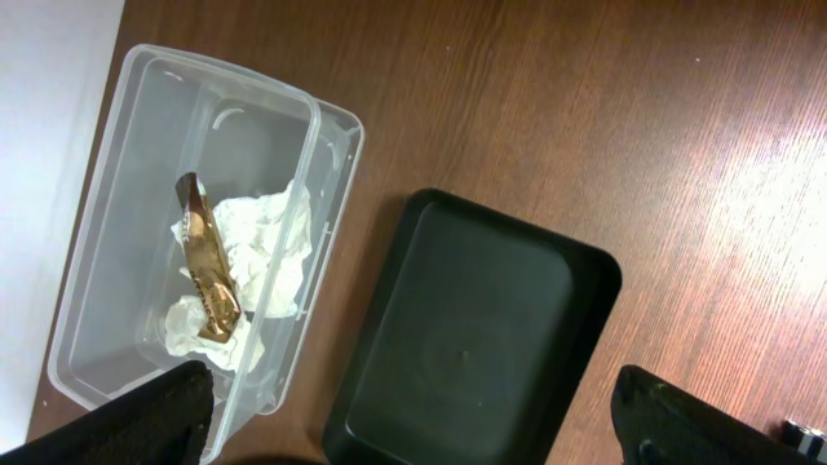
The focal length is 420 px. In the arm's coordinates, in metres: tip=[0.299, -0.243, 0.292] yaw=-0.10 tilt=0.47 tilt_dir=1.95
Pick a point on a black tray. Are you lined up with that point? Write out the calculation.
Black tray: at (495, 295)
Where the gripper would land: (485, 266)
Offset right in the image ~ 0.010 m
Offset up in the image ~ -0.025 m
Image right, in the arm's axes = (cos(yaw), sin(yaw)) = (cos(-0.10), sin(-0.10)) = (0.995, -0.100)
Image up, in the arm's axes = (-sin(yaw), cos(yaw)) = (0.100, 0.995)
Move = offset right * image right + offset up * image up = 0.010 * (0.995, -0.100) + (-0.025) * (0.100, 0.995) = (0.007, -0.026) m
New position = tip + move = (0.299, -0.243) + (0.007, -0.026) = (0.306, -0.269) m
Length of the move = sqrt(0.007**2 + (-0.026)**2) = 0.027 m
Lined up (within 0.02 m)? 0.027 >= 0.02, so no
